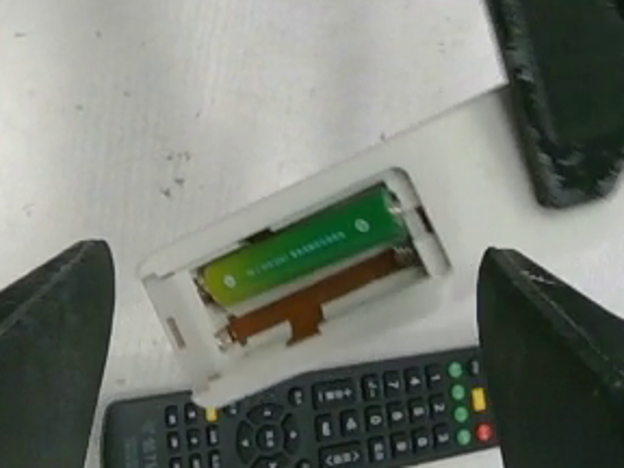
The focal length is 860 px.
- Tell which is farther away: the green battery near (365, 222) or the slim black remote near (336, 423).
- the slim black remote
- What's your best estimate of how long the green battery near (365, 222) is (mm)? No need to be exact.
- 43 millimetres
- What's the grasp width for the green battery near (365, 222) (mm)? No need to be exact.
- 10 millimetres
